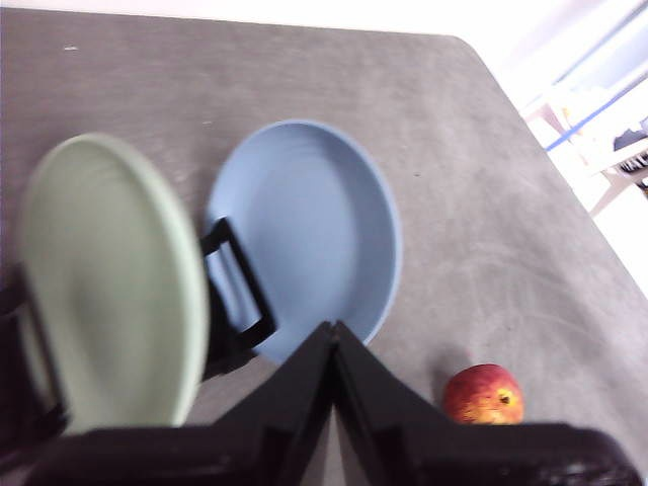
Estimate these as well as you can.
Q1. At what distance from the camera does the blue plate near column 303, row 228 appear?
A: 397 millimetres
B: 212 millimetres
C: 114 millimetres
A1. A

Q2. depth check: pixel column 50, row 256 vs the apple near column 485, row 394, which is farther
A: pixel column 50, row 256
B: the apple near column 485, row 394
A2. B

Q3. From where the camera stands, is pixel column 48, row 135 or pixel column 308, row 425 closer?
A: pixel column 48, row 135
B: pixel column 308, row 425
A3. B

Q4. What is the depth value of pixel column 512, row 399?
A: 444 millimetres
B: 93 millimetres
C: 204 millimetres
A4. A

